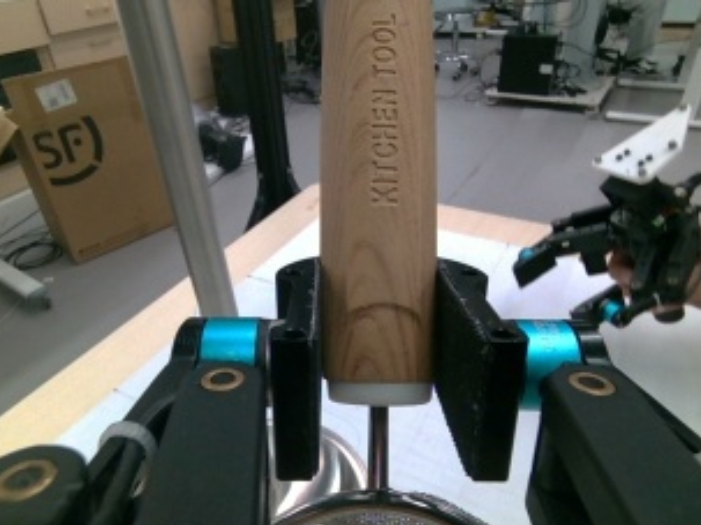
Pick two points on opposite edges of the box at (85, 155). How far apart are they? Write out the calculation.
True size: about 63.2 cm
Endpoints: (60, 70), (113, 247)
Size in pixels = sqrt((113 - 60)^2 + (247 - 70)^2) = 185 px
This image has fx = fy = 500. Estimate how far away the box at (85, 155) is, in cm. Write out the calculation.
Distance = focal length * true size / size in pixels = 500 * 63.2 / 185 = 170.8 cm
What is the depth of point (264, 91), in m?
1.342
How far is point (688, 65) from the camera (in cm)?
332.7
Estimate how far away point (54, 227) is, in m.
1.811
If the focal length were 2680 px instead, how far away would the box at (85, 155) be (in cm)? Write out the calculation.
Distance = focal length * true size / size in pixels = 2680 * 63.2 / 185 = 915.5 cm
